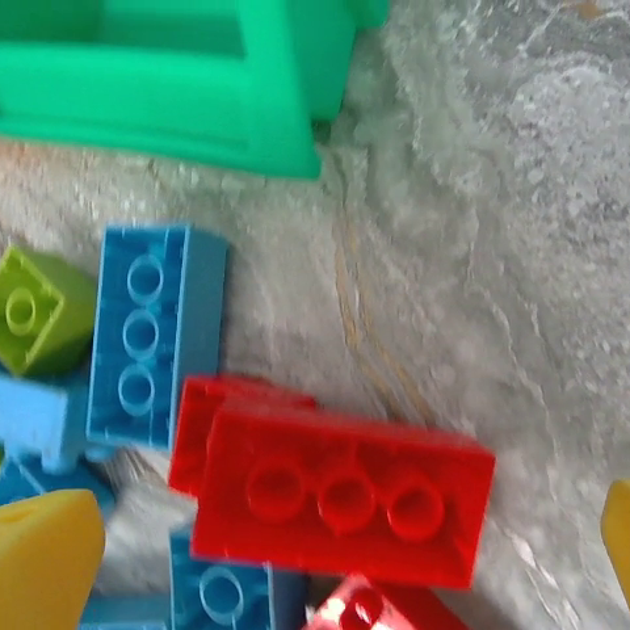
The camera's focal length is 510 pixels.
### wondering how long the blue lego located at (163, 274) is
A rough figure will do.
Measured along its longest side, the blue lego located at (163, 274) is about 6 cm.

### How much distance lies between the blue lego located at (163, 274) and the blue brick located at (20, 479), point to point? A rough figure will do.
A string stretched from the blue lego located at (163, 274) to the blue brick located at (20, 479) would measure 8 cm.

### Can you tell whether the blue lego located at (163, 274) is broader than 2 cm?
yes

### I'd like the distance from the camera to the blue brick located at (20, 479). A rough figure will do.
The depth at the blue brick located at (20, 479) is 16 cm.

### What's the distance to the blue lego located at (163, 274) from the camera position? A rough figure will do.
The depth at the blue lego located at (163, 274) is 15 cm.

